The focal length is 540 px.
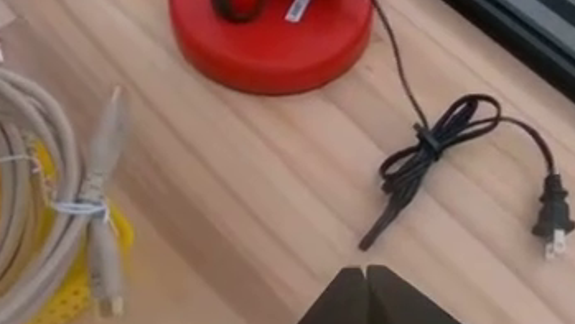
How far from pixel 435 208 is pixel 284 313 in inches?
4.57

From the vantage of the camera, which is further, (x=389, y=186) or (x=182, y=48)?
(x=182, y=48)

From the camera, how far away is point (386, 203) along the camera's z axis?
1.102ft

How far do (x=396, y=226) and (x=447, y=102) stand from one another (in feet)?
0.336

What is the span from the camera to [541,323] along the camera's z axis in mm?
299

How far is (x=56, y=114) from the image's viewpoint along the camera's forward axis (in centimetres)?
25.1

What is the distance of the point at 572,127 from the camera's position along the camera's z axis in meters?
0.362

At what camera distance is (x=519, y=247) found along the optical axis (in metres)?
0.321

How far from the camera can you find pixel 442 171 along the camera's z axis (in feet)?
1.135

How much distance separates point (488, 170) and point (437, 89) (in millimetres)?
70

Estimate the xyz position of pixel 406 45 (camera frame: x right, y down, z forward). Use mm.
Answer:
(88, -86, 396)

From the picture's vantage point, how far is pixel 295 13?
0.374m

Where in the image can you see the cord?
[444,145]

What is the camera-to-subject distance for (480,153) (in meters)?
0.352

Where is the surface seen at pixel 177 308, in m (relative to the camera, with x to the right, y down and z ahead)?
(-0.063, 0.084, 0.305)

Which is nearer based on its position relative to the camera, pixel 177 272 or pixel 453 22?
pixel 177 272

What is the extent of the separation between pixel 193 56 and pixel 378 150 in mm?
142
